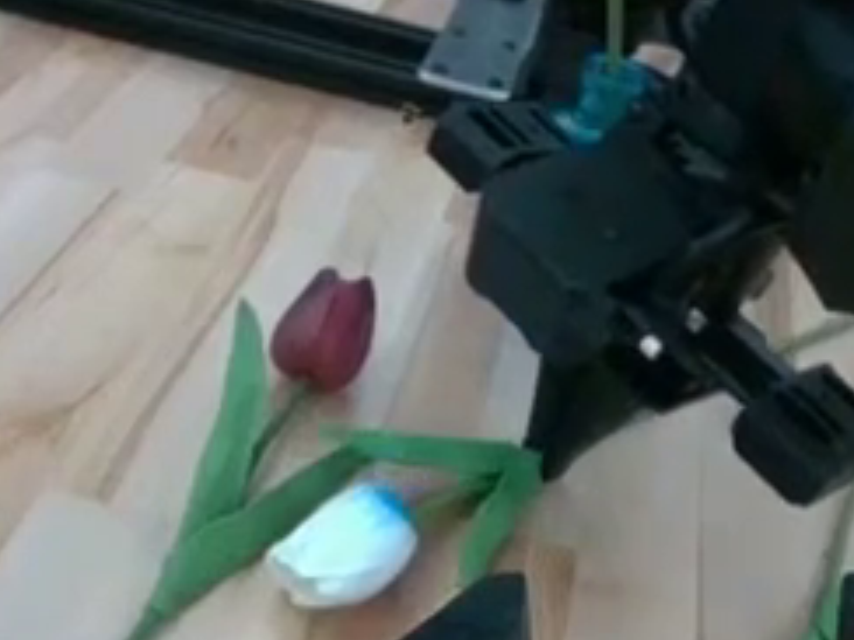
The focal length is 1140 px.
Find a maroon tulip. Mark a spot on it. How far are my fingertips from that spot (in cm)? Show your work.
Where the fingertips would meet: pixel (687, 633), depth ≈ 11.0 cm
Maroon tulip: pixel (327, 333), depth ≈ 41.0 cm
Forward = object depth - fingertip depth = 41.0 - 11.0 = 30.0 cm
Right of the fingertips ≈ -10.2 cm
Down from the fingertips ≈ -5.5 cm
Straight-line distance = √(forward² + right² + down²) = √(30.0² + (-10.2)² + (-5.5)²) = 32.2 cm
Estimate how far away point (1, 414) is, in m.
0.388
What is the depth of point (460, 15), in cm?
67.2
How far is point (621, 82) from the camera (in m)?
0.552
